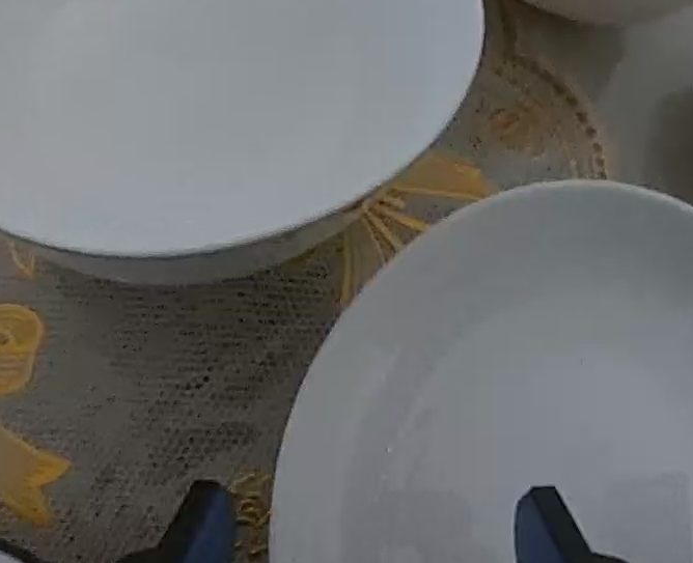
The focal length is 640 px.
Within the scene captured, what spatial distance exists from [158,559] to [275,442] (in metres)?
0.06

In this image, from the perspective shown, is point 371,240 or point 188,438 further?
point 371,240

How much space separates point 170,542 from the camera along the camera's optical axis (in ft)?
0.31

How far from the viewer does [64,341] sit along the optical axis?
153mm

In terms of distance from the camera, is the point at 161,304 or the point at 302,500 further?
the point at 161,304

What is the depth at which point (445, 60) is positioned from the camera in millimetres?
121

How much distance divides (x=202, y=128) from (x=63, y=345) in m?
0.07

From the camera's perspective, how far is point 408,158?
0.354ft

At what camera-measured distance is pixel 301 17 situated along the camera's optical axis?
5.90 inches

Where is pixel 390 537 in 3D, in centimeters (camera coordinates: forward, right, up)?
(13.6, 1.0, -5.8)

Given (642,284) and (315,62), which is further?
(642,284)

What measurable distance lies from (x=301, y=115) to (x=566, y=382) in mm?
97

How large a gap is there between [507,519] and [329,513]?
0.168 ft

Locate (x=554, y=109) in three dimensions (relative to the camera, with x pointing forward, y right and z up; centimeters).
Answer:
(19.9, 6.9, 5.8)

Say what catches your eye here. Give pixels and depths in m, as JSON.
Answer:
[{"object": "plain white plate", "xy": [605, 388], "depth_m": 0.164}]

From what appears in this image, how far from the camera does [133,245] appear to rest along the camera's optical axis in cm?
9.6

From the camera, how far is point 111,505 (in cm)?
14.2

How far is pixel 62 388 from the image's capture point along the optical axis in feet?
0.49
